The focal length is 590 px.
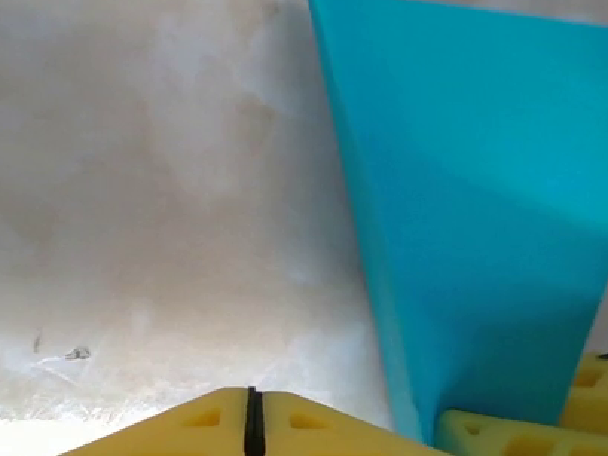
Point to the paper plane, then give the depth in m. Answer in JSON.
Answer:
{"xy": [486, 201], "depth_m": 0.141}

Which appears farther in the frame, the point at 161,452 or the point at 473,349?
the point at 473,349

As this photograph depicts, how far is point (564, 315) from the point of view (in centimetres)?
14.5

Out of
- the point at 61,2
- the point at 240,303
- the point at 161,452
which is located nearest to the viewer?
the point at 161,452

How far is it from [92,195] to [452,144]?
0.086 meters

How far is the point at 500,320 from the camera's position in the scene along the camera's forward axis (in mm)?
145

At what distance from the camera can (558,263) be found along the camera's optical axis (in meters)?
0.143

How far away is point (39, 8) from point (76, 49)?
0.49 inches

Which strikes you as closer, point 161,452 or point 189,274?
point 161,452

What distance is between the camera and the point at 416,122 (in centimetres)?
13.9

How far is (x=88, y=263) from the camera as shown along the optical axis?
13.8cm

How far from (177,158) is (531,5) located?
106mm

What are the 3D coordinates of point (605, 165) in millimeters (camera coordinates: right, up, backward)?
(69, 15, -140)

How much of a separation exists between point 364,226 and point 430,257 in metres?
0.018

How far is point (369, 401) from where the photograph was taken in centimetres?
16.4

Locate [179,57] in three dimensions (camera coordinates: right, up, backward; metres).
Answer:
(-0.030, 0.041, -0.138)

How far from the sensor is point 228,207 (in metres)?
0.146

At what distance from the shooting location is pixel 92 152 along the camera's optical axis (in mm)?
135
